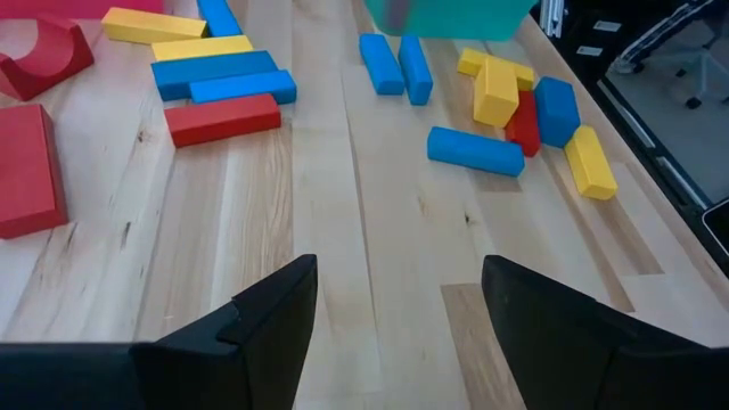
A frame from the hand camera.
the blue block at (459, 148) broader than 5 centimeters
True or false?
False
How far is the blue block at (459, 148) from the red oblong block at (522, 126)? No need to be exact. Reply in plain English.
A straight line from the blue block at (459, 148) to the red oblong block at (522, 126) would be 7 centimeters long.
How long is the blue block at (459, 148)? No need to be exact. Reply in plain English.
A ruler laid along the blue block at (459, 148) would read about 8 centimeters.
